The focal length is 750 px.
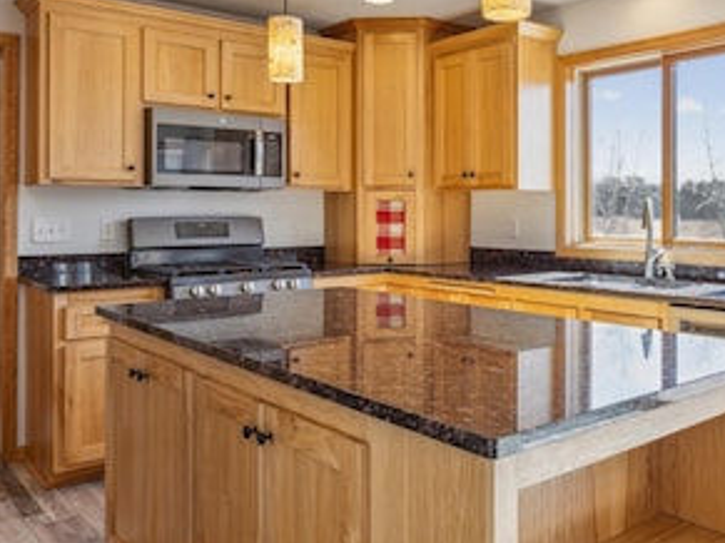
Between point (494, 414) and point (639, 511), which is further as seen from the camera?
point (639, 511)

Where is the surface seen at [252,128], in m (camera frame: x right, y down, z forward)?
(-0.59, -0.81, 4.27)

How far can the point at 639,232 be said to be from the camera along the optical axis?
3.94 metres

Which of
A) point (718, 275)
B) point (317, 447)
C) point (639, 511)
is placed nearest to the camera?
point (317, 447)

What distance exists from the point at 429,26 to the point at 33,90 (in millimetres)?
2202

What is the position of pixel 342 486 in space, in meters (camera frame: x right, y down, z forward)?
(-0.03, 0.38, 1.40)

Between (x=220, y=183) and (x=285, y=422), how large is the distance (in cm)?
279

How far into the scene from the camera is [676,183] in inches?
146

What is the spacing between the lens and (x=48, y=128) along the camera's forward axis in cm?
373

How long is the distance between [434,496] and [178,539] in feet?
3.74

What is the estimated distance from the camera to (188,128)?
405 centimetres

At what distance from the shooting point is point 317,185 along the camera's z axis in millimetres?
4587

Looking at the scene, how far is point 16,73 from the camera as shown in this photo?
396 centimetres

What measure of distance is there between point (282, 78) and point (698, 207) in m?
2.24

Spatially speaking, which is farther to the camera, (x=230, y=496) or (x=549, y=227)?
(x=549, y=227)

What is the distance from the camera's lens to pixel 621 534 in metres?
1.72

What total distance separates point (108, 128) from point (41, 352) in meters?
1.11

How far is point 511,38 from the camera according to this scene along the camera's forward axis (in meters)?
4.03

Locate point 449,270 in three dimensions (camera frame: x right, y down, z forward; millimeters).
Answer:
(524, -13, 4369)

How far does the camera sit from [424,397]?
1294 millimetres

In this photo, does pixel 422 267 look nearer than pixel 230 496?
No

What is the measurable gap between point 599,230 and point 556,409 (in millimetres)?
3185

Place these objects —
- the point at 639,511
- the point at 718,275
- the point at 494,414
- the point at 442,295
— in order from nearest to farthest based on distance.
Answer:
1. the point at 494,414
2. the point at 639,511
3. the point at 718,275
4. the point at 442,295
